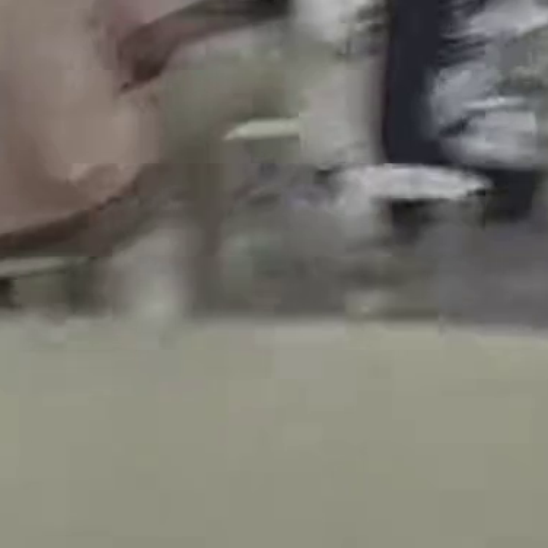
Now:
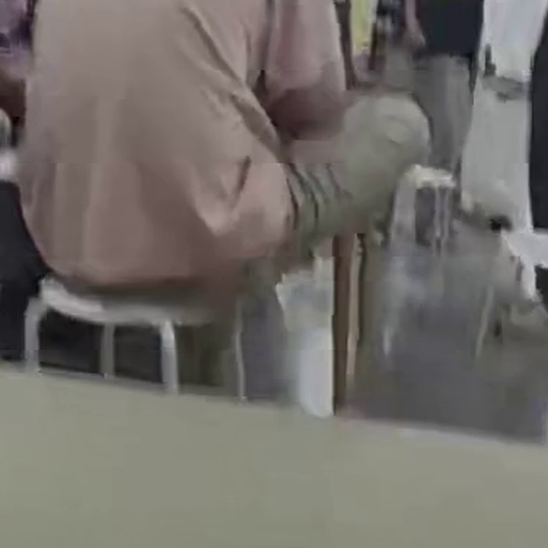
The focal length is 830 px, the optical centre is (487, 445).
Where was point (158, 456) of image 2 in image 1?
[53, 376]
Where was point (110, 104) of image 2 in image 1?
out of view
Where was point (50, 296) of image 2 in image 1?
out of view
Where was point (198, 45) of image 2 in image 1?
out of view
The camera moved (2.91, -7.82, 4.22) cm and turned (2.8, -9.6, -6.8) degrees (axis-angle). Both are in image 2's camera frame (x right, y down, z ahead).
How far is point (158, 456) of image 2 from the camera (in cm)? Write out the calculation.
Same point in image 1: (53, 376)
Lens distortion: too large to triangulate
Estimated depth ≈ 71.6 cm
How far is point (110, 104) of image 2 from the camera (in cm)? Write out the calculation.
Same point in image 1: out of view, so can't triangulate
Estimated depth ≈ 95.1 cm
